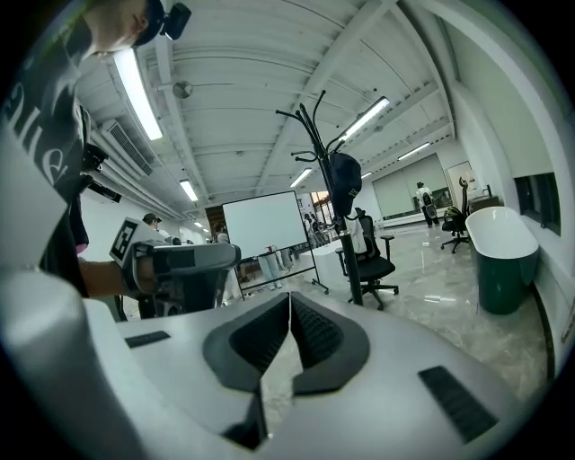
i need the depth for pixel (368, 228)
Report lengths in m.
1.653
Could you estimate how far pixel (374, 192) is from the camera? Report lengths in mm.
4981
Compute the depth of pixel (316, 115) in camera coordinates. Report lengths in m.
1.997
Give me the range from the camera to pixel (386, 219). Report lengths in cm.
499.4
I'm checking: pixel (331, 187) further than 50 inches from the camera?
No
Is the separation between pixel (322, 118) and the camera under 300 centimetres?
Yes
